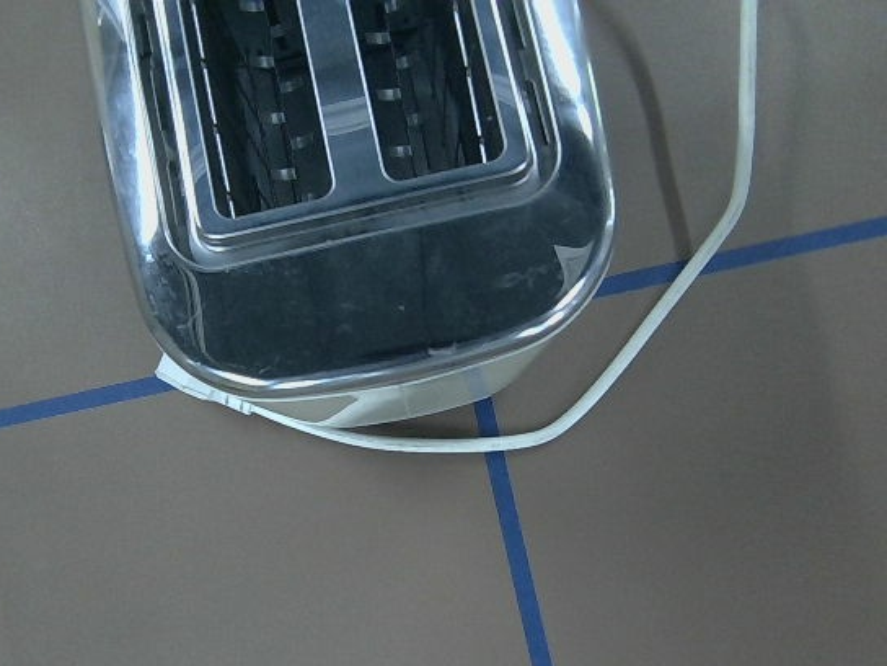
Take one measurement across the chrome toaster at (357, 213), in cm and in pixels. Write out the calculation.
Actual size ≈ 14.8 cm
Endpoints: (119, 213), (612, 213)
Apparent size = 612 − 119 = 493 px
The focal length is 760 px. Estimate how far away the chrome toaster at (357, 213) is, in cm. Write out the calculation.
Distance = focal length × actual size / apparent size = 760 × 14.8 / 493 = 22.8 cm
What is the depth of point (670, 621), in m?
0.38
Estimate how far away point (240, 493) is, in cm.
40.1
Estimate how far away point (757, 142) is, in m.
0.40
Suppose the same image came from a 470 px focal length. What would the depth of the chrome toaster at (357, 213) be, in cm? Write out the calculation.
Distance = focal length × actual size / apparent size = 470 × 14.8 / 493 = 14.1 cm
